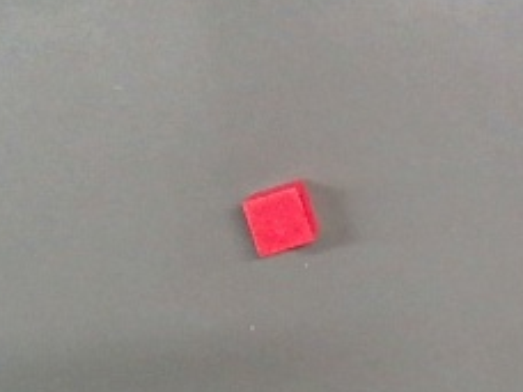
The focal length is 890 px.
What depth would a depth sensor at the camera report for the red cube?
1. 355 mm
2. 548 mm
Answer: 2
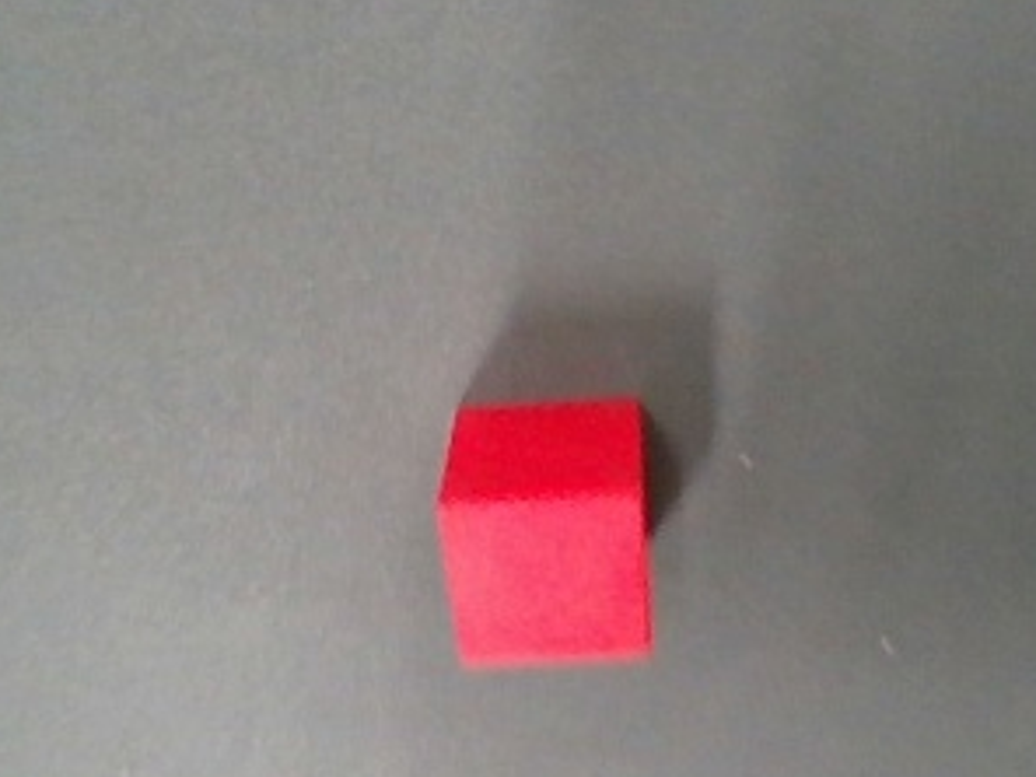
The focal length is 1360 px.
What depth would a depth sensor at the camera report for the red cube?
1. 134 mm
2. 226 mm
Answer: 2
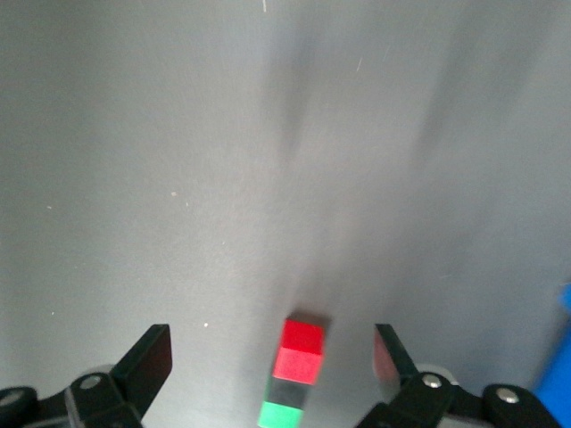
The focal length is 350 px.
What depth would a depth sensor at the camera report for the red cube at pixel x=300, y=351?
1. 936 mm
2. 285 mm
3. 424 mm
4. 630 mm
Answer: 2
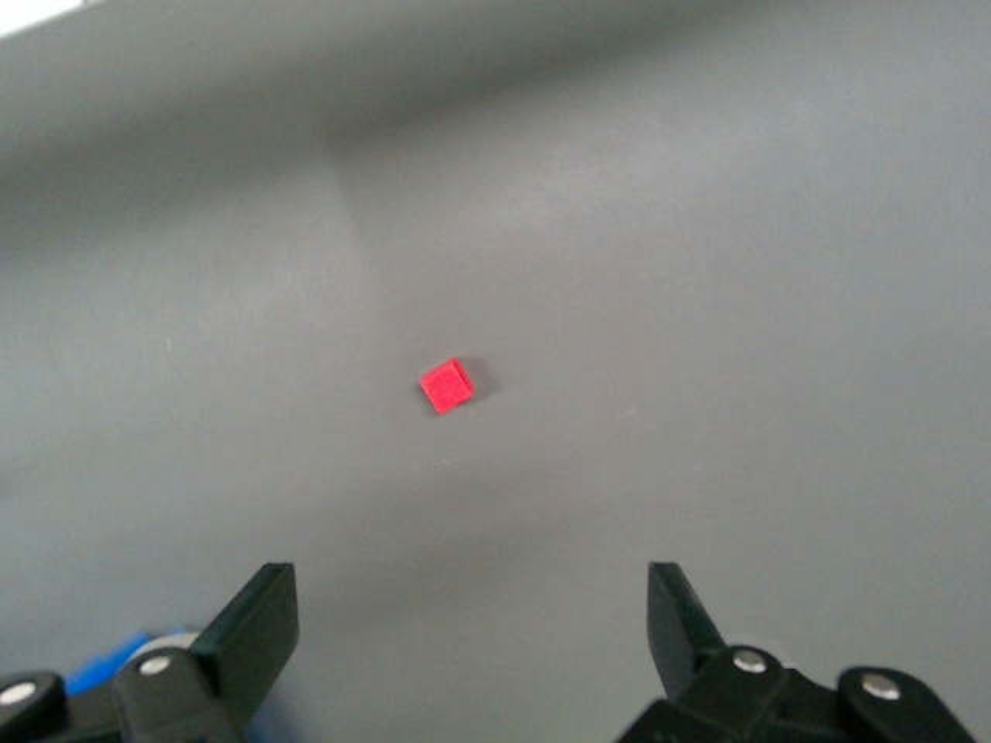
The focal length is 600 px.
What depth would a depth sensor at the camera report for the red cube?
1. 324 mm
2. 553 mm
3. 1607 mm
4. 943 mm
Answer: 2
